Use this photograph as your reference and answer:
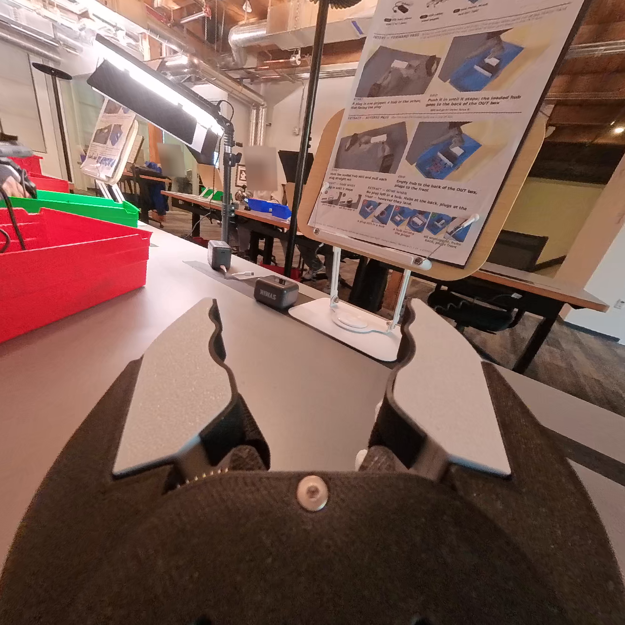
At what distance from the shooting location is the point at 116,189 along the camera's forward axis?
97.7cm

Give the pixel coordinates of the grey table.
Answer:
(101,355)

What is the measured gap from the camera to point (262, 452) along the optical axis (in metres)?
0.233

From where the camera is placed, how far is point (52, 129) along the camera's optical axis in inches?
190.06

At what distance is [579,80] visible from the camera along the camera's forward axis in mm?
4059

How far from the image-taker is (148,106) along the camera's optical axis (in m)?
0.634

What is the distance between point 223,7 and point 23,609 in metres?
6.356

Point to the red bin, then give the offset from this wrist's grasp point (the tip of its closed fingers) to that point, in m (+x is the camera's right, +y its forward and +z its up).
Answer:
(67, 263), offset (-0.311, 0.189, 0.054)

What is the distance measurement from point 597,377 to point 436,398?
3.314 metres

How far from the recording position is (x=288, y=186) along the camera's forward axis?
6.600 feet

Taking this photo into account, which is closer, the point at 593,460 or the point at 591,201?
the point at 593,460

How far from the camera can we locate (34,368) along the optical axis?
27.1cm

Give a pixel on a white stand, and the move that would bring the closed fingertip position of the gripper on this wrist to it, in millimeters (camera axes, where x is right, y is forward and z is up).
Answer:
[374, 337], offset (115, 339, -54)

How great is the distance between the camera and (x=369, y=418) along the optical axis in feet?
0.981

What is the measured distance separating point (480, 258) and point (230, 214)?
0.750m

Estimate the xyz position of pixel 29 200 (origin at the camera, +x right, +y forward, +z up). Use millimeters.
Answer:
(-647, 598, 257)

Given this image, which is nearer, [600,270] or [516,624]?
[516,624]

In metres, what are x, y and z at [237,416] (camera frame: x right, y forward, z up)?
(-0.021, 0.073, -0.029)

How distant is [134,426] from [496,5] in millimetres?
599

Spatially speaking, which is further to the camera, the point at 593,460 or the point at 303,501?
the point at 593,460
